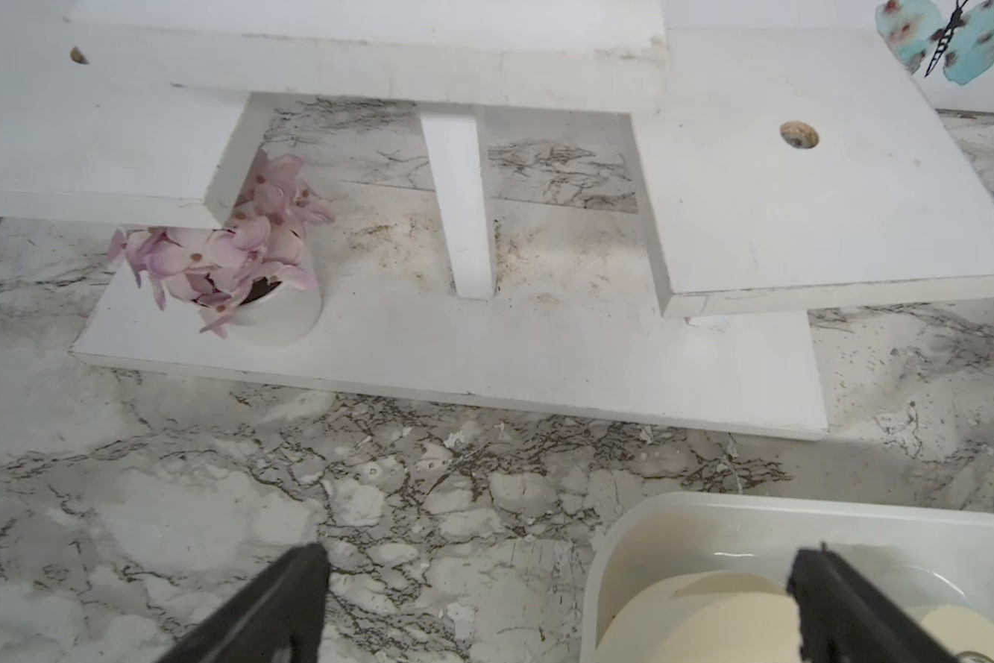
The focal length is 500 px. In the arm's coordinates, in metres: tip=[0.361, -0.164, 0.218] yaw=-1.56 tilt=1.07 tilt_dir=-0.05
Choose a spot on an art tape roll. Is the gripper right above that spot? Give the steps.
Art tape roll: at (708, 629)
Going straight down, the gripper lands at: (521, 624)
Error right in the image ~ 0.057 m
Error up in the image ~ -0.007 m
Image right, in the arm's axes = (cos(yaw), sin(yaw)) = (cos(-1.56), sin(-1.56)) = (0.011, -1.000)
Image up, in the arm's axes = (-sin(yaw), cos(yaw)) = (1.000, 0.011)
Move = error right * image right + error up * image up = 0.057 * (0.011, -1.000) + (-0.007) * (1.000, 0.011) = (-0.006, -0.057) m
Target = tip + move = (0.361, -0.164) + (-0.006, -0.057) = (0.355, -0.221) m
Distance to move = sqrt((-0.006)**2 + (-0.057)**2) = 0.057 m
Lined up (within 0.02 m)? 0.057 >= 0.02, so no
